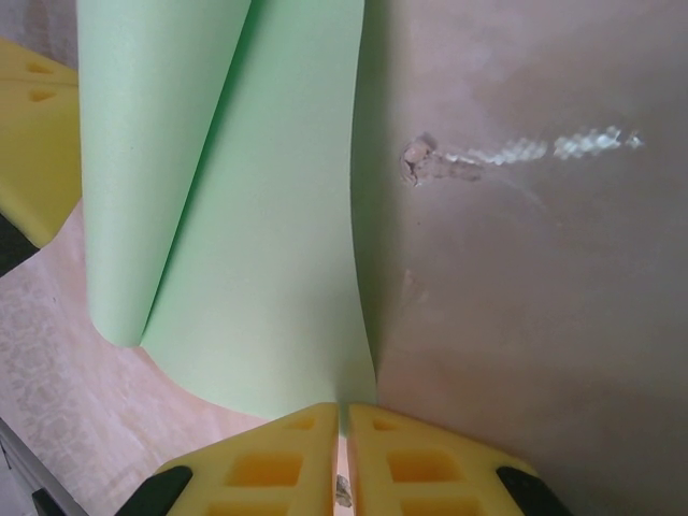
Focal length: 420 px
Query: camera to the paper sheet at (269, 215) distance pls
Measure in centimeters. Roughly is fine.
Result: 9 cm
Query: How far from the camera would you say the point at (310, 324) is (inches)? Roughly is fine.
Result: 4 in
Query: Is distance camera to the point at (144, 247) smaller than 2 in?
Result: nope
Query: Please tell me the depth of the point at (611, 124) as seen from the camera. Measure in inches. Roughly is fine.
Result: 2 in
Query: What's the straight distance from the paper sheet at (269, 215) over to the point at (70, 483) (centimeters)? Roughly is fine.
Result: 36 cm
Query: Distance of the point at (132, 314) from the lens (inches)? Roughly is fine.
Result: 5 in
